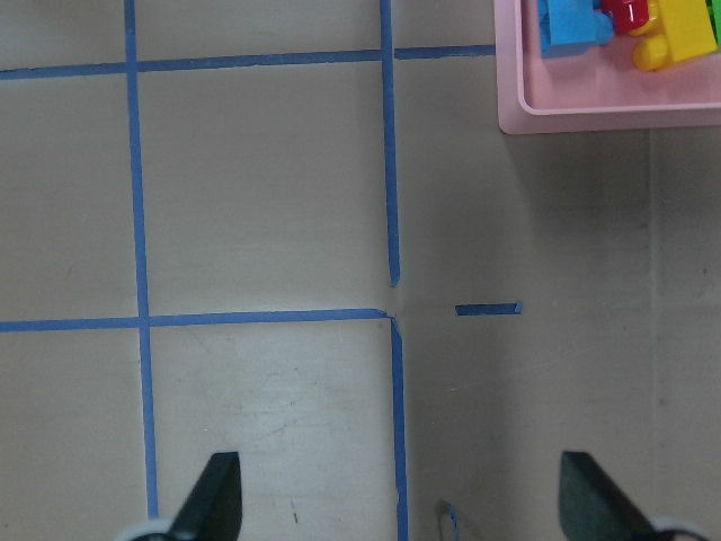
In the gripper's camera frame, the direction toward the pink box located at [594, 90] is up.
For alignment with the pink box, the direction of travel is right.
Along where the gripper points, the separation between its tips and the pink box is three hundred forty-one millimetres.
